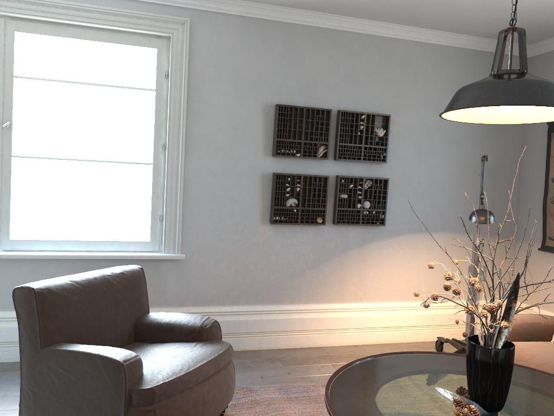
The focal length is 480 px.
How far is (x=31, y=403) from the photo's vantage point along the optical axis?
7.72ft

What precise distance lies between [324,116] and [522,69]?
7.14ft

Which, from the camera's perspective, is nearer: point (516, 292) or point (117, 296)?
point (516, 292)

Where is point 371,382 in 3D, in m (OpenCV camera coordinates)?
(0.42, 0.79, 2.15)

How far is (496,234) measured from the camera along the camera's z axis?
14.8 feet

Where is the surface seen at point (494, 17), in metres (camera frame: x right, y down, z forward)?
(1.71, -1.47, 3.76)

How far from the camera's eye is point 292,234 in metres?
3.97

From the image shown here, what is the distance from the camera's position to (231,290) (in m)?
3.86

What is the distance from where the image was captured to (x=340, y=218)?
403 centimetres

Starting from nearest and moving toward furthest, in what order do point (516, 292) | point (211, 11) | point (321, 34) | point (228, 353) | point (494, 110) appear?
point (516, 292) < point (494, 110) < point (228, 353) < point (211, 11) < point (321, 34)

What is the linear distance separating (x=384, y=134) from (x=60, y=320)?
2.90 meters

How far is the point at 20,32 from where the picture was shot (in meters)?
3.38

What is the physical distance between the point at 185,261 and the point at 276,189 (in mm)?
916

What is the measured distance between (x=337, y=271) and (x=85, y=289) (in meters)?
2.16

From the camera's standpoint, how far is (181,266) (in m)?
3.73

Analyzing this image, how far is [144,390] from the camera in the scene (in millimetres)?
2103

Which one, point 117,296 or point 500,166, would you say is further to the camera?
point 500,166

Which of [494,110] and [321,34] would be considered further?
[321,34]

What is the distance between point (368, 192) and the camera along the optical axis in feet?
13.3

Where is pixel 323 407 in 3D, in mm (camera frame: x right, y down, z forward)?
(283, 1219, 2897)

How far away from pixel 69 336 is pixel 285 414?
4.16 feet

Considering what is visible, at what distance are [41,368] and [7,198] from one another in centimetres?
158

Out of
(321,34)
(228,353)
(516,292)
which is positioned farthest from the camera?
(321,34)
